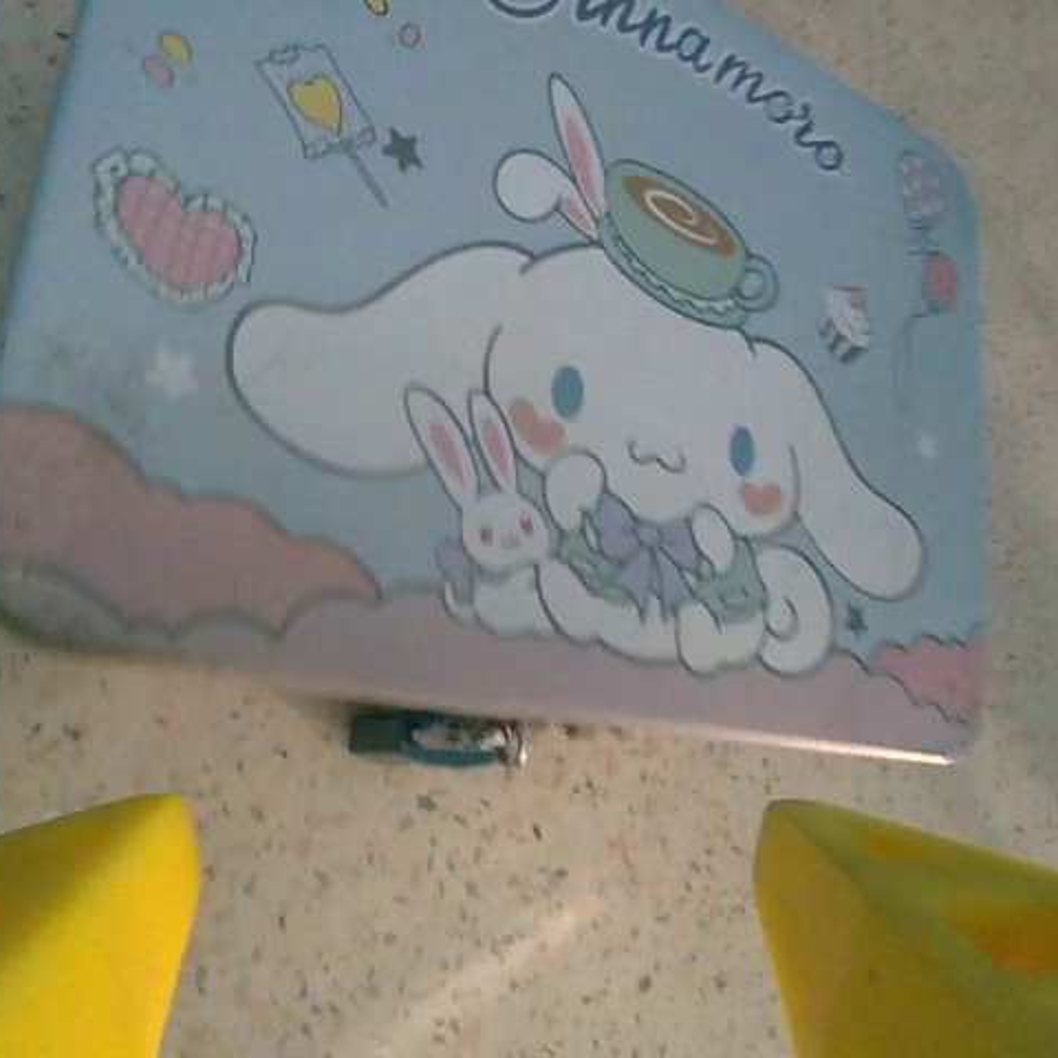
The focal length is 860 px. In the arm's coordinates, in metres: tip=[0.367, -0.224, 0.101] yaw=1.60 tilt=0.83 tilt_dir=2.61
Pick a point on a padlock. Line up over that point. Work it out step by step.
Padlock: pixel (435, 737)
Spot straight below the gripper: (254, 781)
Offset right in the image ~ 0.025 m
Offset up in the image ~ 0.008 m
Image right, in the arm's axes = (cos(yaw), sin(yaw)) = (cos(1.60), sin(1.60)) = (-0.029, 1.000)
Image up, in the arm's axes = (-sin(yaw), cos(yaw)) = (-1.000, -0.029)
Move = offset right * image right + offset up * image up = 0.025 * (-0.029, 1.000) + 0.008 * (-1.000, -0.029) = (-0.009, 0.025) m
New position = tip + move = (0.367, -0.224) + (-0.009, 0.025) = (0.358, -0.199) m
Length of the move = sqrt((-0.009)**2 + 0.025**2) = 0.027 m
Lined up already (within 0.02 m)? 0.027 >= 0.02, so no
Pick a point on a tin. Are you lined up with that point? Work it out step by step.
Tin: pixel (486, 331)
Spot straight below the gripper: (254, 781)
Offset right in the image ~ 0.008 m
Offset up in the image ~ 0.065 m
Image right, in the arm's axes = (cos(yaw), sin(yaw)) = (cos(1.60), sin(1.60)) = (-0.029, 1.000)
Image up, in the arm's axes = (-sin(yaw), cos(yaw)) = (-1.000, -0.029)
Move = offset right * image right + offset up * image up = 0.008 * (-0.029, 1.000) + 0.065 * (-1.000, -0.029) = (-0.065, 0.006) m
New position = tip + move = (0.367, -0.224) + (-0.065, 0.006) = (0.302, -0.218) m
Length of the move = sqrt((-0.065)**2 + 0.006**2) = 0.065 m
Lined up (within 0.02 m)? 0.065 >= 0.02, so no
